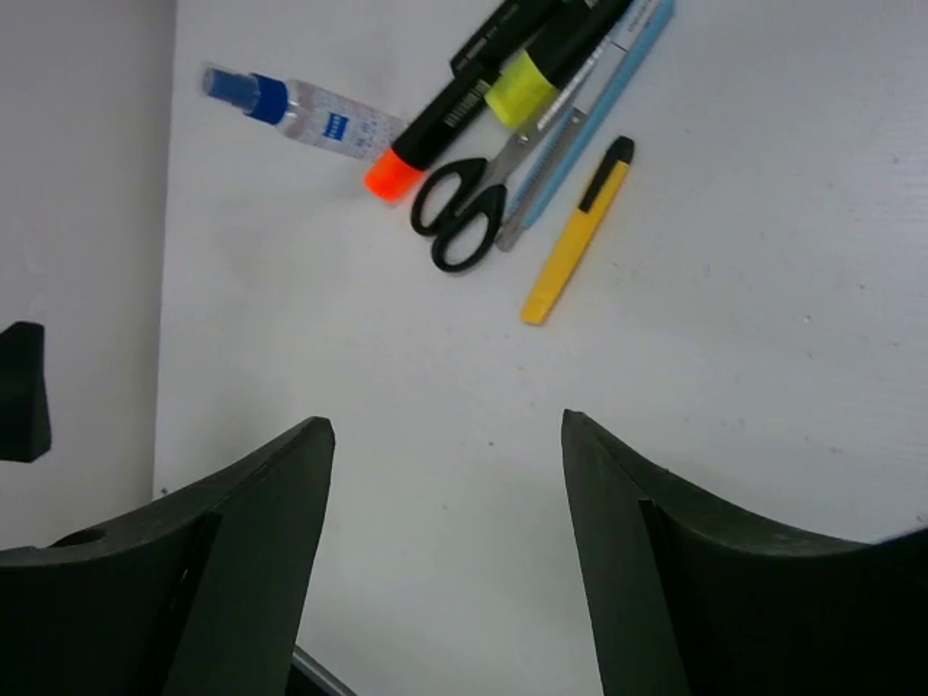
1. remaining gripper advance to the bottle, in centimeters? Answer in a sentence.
That'd be 22.0 centimetres.
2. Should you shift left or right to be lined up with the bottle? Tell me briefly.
The bottle? left.
